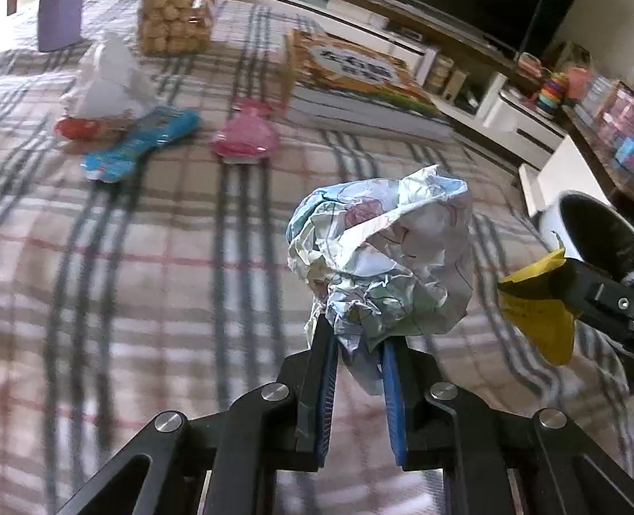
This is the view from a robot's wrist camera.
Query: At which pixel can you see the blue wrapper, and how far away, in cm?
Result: column 142, row 143, 20.6 cm
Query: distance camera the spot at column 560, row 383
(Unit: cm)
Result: Depth: 17.4 cm.
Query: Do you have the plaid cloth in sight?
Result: yep
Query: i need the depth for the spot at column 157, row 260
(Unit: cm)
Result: Somewhere near 16.8 cm.
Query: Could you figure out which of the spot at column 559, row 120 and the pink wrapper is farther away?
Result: The spot at column 559, row 120 is deeper.
